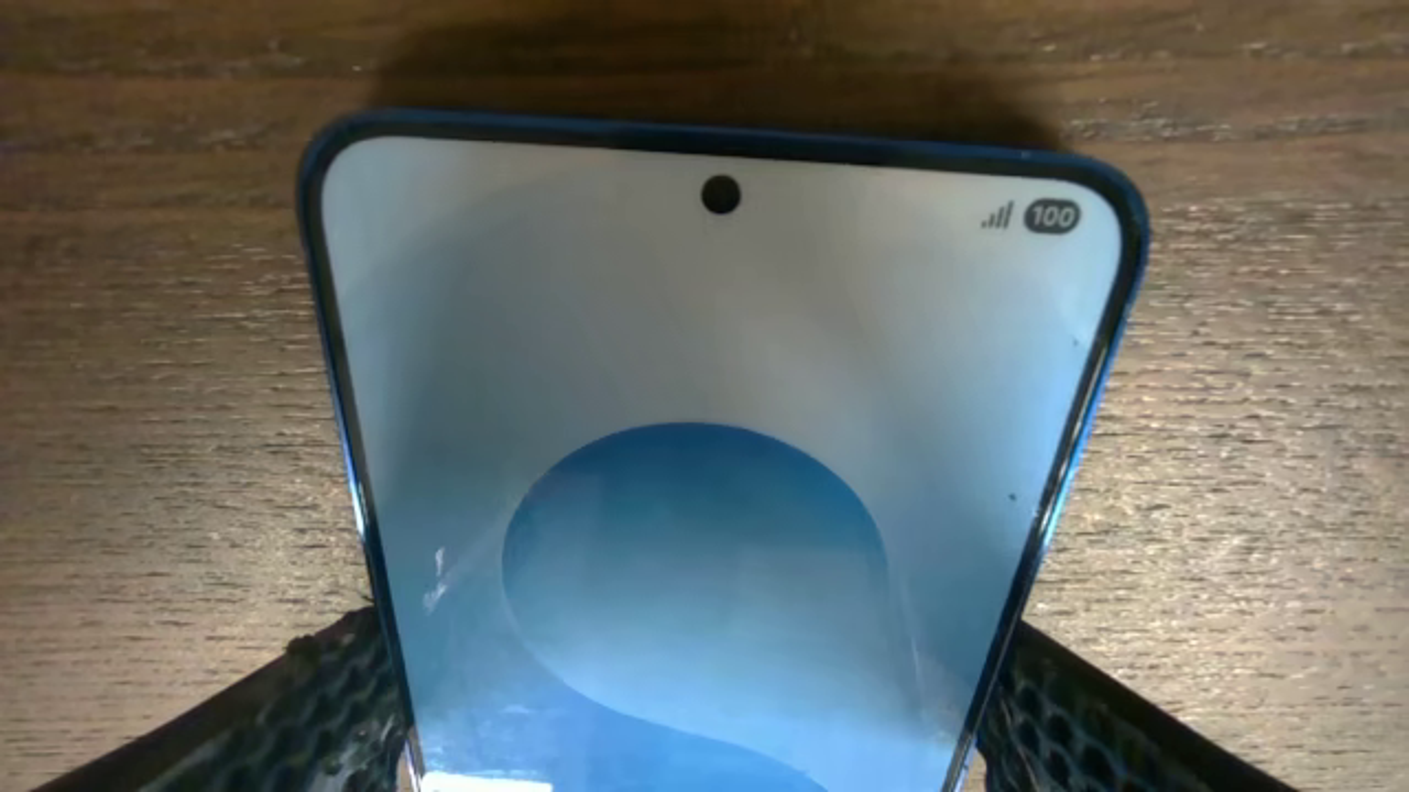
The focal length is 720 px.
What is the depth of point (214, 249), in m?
0.074
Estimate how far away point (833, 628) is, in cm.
7.1
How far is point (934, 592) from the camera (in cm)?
6.8
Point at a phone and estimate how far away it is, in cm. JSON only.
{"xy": [721, 350], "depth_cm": 5.6}
